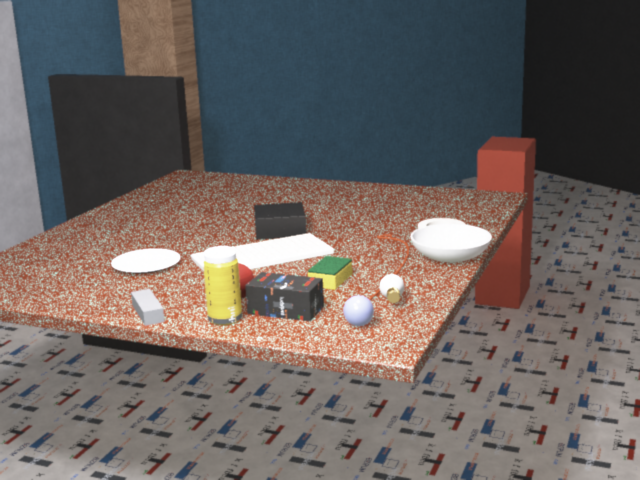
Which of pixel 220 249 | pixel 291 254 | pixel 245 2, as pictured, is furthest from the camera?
pixel 245 2

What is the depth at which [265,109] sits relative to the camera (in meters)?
4.553

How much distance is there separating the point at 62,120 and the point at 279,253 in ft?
4.596

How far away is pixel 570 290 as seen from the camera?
3718mm

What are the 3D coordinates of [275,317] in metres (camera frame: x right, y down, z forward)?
(-0.086, 0.150, 1.729)

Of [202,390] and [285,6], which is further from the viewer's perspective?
[285,6]

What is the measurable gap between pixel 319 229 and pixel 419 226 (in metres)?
0.256

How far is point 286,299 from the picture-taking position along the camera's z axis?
5.602ft

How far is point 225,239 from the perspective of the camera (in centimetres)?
219.9

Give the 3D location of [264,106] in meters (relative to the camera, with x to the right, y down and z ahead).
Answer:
(-0.282, -0.678, 4.545)

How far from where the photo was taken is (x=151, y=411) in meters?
2.877

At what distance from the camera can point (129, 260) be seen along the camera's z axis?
2.054 m

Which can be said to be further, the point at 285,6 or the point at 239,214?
the point at 285,6

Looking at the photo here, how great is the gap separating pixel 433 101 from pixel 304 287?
3.651 meters

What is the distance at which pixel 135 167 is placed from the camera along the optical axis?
3.042m

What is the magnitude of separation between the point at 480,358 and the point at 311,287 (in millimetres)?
1593

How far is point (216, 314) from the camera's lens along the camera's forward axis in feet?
5.547
